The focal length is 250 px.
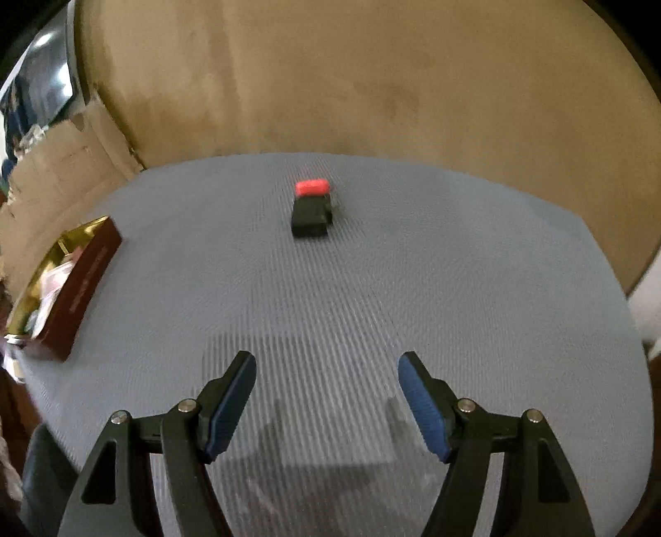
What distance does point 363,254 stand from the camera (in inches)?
10.09

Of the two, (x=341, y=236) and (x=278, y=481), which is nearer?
(x=278, y=481)

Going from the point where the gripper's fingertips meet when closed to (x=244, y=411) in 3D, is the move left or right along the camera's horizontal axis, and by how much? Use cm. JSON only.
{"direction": "left", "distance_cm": 5.8}

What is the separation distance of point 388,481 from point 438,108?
0.508 metres

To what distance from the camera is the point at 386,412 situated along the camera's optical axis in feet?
0.506

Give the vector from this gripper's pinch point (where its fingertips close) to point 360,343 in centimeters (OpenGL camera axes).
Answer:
(2.6, -1.1, -6.2)

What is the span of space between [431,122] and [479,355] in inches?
15.66

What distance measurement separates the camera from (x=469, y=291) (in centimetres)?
22.0

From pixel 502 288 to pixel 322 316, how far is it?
0.191 m

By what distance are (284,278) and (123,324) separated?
0.185 m

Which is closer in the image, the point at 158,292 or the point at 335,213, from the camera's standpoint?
the point at 158,292

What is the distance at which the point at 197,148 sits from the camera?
1.640 ft

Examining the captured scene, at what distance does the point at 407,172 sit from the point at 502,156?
0.211m

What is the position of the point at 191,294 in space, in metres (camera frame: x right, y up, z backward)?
(-0.133, -0.012, -0.228)

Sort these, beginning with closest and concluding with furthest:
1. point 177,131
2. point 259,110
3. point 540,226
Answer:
1. point 540,226
2. point 259,110
3. point 177,131

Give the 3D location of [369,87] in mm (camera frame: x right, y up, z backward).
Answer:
(78, 338, -341)

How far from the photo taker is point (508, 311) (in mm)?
201

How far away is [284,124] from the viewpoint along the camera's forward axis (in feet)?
1.412

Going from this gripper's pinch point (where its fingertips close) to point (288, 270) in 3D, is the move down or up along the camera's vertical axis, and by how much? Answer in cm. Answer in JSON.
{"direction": "up", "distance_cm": 4.8}

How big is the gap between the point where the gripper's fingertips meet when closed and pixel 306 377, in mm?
57

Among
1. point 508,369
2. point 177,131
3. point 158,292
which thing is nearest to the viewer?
point 508,369

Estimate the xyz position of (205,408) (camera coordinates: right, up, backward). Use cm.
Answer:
(-4.0, -4.3, -7.1)

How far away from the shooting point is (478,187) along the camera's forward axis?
0.367 meters

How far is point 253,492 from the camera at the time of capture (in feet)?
0.384

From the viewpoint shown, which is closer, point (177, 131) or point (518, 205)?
point (518, 205)

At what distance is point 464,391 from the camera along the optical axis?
158mm

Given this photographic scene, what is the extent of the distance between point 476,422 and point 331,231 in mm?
249
